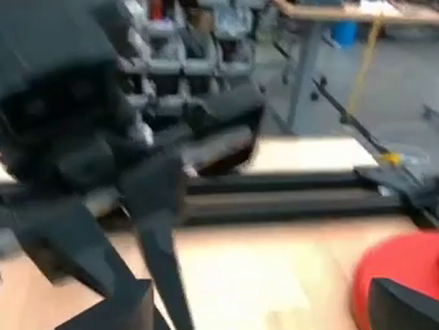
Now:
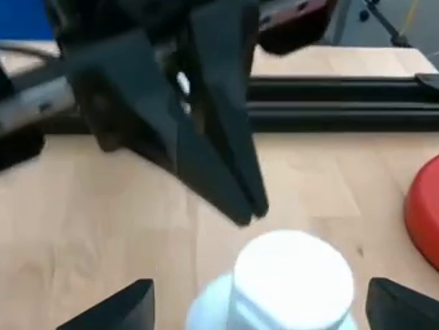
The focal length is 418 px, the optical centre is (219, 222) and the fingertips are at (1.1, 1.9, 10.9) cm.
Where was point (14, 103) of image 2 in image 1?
out of view
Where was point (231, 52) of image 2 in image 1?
[159, 203]
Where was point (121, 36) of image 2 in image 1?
[61, 203]
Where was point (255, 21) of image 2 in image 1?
[179, 172]
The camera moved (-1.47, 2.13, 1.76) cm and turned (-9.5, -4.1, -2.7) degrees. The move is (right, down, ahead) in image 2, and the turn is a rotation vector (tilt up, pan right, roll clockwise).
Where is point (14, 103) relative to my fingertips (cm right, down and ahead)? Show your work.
Same point in image 1: out of view, so can't triangulate
Depth ≈ 15.6 cm
Right of the camera = (x - centre x) × depth / focal length = (14 - 219) × 15.6 / 418 = -7.7 cm
Down from the camera = (y - centre y) × depth / focal length = (103 - 222) × 15.6 / 418 = -4.4 cm
Offset = (right, down, depth) - fingertips = (-7.7, -4.4, 15.6) - (1.1, 1.9, 10.9) = (-8.8, -6.3, 4.7) cm
Would closing now pinch that exact spot? no
